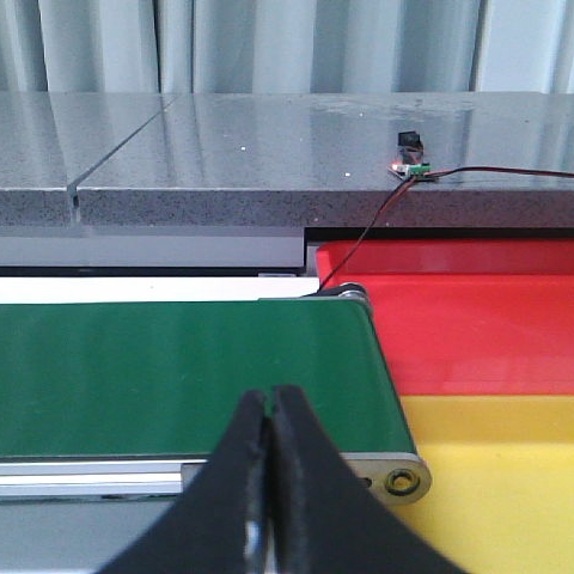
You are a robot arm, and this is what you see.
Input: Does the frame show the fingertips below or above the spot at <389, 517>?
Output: Above
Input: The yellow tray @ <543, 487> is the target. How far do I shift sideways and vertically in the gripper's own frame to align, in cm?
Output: 15.3 centimeters to the right; 16.2 centimeters down
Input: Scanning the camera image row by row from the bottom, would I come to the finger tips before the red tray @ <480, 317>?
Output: Yes
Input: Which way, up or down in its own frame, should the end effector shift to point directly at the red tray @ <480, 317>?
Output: Down
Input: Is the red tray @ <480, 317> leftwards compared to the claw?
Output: No
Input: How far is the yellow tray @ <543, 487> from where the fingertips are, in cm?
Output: Around 28.4 centimeters
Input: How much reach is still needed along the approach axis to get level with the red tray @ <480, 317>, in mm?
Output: Around 377 millimeters
